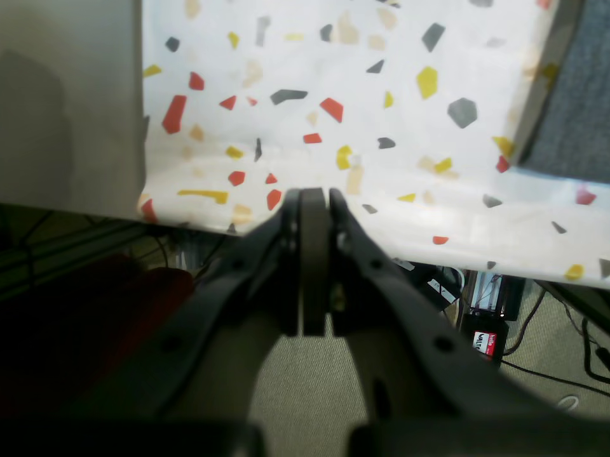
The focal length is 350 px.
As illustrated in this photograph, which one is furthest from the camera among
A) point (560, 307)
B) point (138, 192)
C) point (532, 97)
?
point (560, 307)

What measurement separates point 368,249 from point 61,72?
0.220m

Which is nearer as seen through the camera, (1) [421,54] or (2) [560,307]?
(1) [421,54]

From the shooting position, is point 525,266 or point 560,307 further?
point 560,307

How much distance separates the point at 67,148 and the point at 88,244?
486 millimetres

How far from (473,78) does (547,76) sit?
0.111 ft

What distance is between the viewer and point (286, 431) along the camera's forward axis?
3.894 feet

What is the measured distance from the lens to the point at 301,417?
1163 mm

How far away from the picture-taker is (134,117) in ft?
0.668

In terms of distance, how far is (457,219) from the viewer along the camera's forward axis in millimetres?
179

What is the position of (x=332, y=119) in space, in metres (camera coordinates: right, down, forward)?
(0.015, -0.058, 0.184)

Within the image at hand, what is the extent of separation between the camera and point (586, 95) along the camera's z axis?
159mm

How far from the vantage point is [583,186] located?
0.171 m

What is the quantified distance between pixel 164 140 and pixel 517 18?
188mm

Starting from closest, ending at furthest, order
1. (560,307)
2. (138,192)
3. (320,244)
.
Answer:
(320,244)
(138,192)
(560,307)

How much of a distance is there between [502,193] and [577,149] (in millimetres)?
38

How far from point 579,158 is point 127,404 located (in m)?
0.205

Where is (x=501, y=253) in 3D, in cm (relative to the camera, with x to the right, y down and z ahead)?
(10.0, 1.3, 17.3)

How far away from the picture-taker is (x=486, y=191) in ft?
0.586

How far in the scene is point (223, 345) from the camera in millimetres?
71

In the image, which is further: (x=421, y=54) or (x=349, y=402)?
(x=349, y=402)

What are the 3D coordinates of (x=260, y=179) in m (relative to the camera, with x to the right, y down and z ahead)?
(-0.025, -0.027, 0.192)

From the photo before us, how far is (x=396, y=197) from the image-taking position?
0.184 meters
